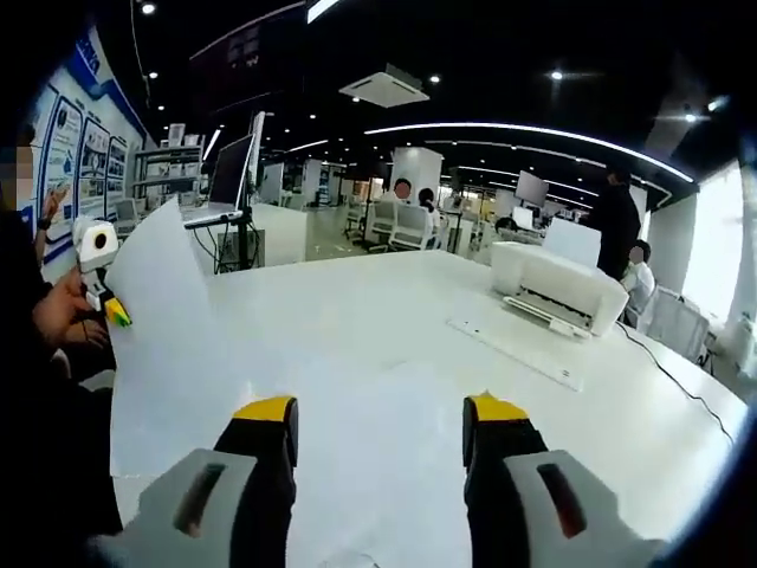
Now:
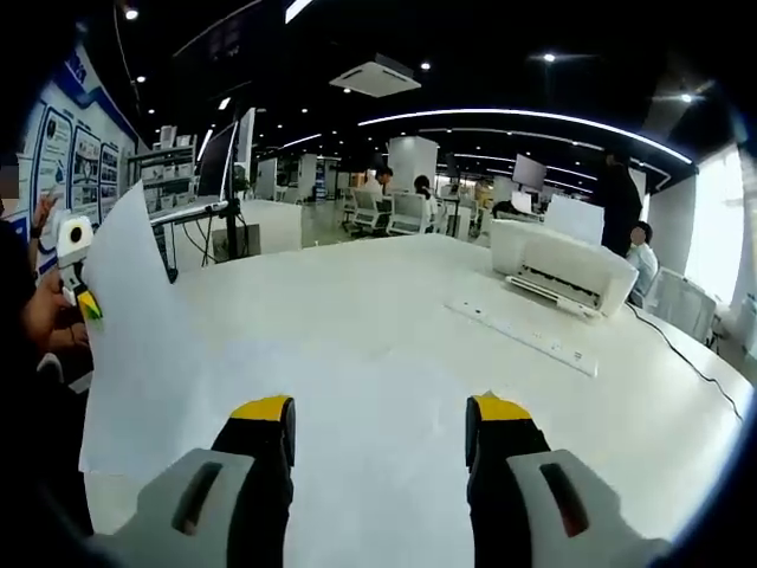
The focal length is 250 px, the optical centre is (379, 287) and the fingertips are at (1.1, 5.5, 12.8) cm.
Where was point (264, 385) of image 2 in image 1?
[274, 389]
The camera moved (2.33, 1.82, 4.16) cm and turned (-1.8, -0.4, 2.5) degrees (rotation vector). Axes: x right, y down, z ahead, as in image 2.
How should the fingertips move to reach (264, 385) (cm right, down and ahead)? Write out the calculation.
In image 1: (274, 389)
Lens distortion: too large to triangulate
Depth by eye: about 22.0 cm
Right of the camera: about -11.7 cm
Down from the camera: about 9.9 cm
From the fingertips = (right, down, depth) - fingertips = (-11.7, 9.9, 22.0) - (1.1, 5.5, 12.8) = (-12.8, 4.4, 9.2) cm
If I closed now, would that point be between the fingertips? no
